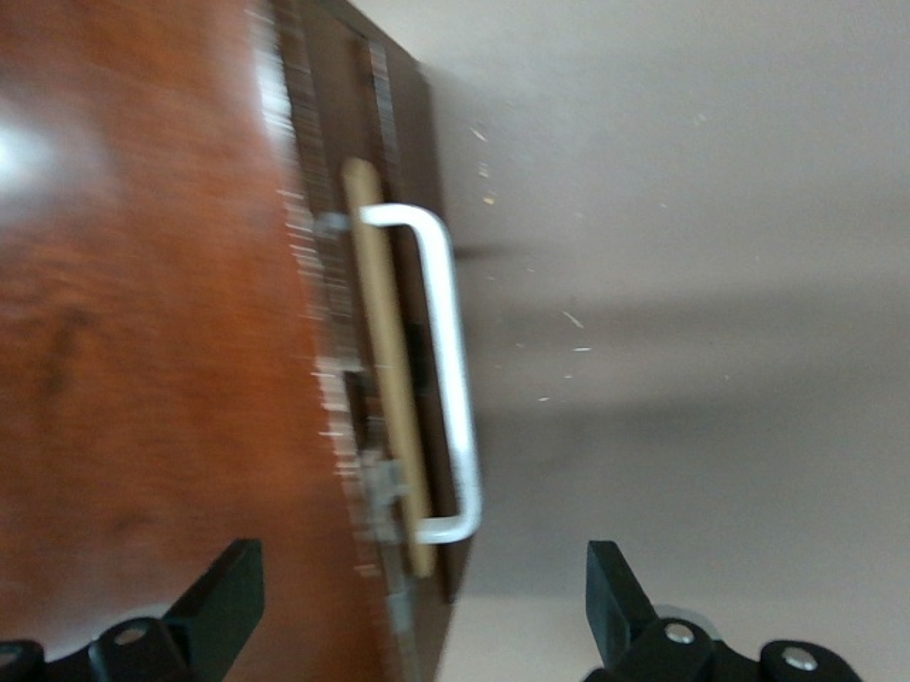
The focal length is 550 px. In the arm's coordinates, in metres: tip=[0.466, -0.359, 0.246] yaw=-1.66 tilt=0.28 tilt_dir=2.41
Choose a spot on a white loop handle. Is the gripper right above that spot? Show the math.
White loop handle: pixel (448, 370)
Going straight down, the gripper lands at: (470, 423)
Offset right in the picture ≈ -0.009 m
Offset up in the picture ≈ 0.024 m
Picture right, in the arm's axes = (cos(yaw), sin(yaw)) = (cos(-1.66), sin(-1.66)) = (-0.089, -0.996)
Picture up, in the arm's axes = (-sin(yaw), cos(yaw)) = (0.996, -0.089)
Move = offset right × picture right + offset up × picture up = -0.009 × (-0.089, -0.996) + 0.024 × (0.996, -0.089) = (0.025, 0.007) m
Target = tip + move = (0.466, -0.359) + (0.025, 0.007) = (0.491, -0.352) m
Distance to move = √(0.025² + 0.007²) = 0.026 m
Lined up (within 0.02 m)? 0.026 ≥ 0.02, so no
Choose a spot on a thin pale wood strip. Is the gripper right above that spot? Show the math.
Thin pale wood strip: pixel (384, 355)
Going straight down, the gripper lands at: (470, 423)
Offset right in the picture ≈ -0.037 m
Offset up in the picture ≈ 0.032 m
Picture right, in the arm's axes = (cos(yaw), sin(yaw)) = (cos(-1.66), sin(-1.66)) = (-0.089, -0.996)
Picture up, in the arm's axes = (-sin(yaw), cos(yaw)) = (0.996, -0.089)
Move = offset right × picture right + offset up × picture up = -0.037 × (-0.089, -0.996) + 0.032 × (0.996, -0.089) = (0.035, 0.034) m
Target = tip + move = (0.466, -0.359) + (0.035, 0.034) = (0.501, -0.325) m
Distance to move = √(0.035² + 0.034²) = 0.049 m
Lined up (within 0.02 m)? 0.049 ≥ 0.02, so no
